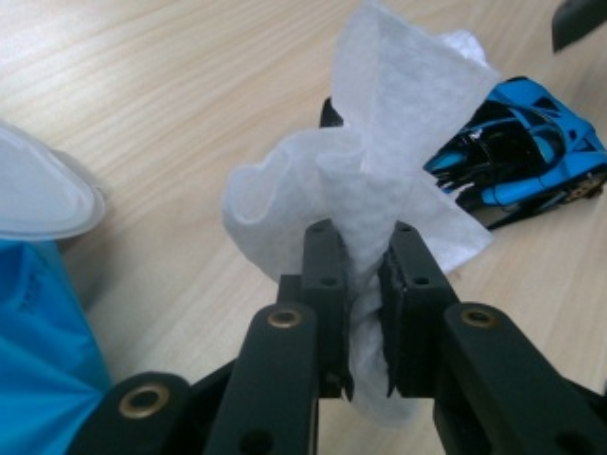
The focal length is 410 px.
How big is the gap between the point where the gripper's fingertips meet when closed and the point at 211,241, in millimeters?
72

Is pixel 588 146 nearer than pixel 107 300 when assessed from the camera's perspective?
No

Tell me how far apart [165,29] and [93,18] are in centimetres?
3.9

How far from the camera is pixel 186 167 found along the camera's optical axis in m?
0.182

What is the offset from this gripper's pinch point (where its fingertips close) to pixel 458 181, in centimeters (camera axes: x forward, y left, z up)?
(4.7, -4.7, 2.6)

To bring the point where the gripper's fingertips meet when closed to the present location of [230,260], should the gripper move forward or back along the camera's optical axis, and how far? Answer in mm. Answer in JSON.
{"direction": "forward", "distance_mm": 48}

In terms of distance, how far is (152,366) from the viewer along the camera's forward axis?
13.8 centimetres

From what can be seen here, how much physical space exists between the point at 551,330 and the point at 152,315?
0.153 metres

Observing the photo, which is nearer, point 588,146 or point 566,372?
point 566,372

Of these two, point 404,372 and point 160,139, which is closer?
point 404,372

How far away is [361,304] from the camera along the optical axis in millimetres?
91

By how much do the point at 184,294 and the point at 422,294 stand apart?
0.104 metres

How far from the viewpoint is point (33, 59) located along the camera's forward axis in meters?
0.207

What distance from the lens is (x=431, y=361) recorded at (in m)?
0.073

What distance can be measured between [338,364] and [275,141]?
5.55 inches

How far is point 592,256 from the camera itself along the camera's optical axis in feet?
0.595

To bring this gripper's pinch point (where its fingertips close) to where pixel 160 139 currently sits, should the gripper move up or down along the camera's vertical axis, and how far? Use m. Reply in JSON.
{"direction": "up", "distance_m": 0.048}

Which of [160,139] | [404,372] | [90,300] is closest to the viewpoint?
[404,372]

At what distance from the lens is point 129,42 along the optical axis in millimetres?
222

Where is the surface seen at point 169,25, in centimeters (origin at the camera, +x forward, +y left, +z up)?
(23.4, 7.5, 11.4)

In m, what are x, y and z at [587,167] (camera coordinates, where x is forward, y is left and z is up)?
(0.175, -0.125, 0.026)

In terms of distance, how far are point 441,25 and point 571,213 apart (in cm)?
15.2

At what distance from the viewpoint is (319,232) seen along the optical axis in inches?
3.53

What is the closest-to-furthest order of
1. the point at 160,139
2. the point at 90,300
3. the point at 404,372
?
the point at 404,372 → the point at 90,300 → the point at 160,139

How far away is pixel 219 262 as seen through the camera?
0.160 meters

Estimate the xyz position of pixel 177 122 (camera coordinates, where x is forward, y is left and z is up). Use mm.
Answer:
(196, 59, 50)

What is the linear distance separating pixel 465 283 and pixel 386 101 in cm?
11.3
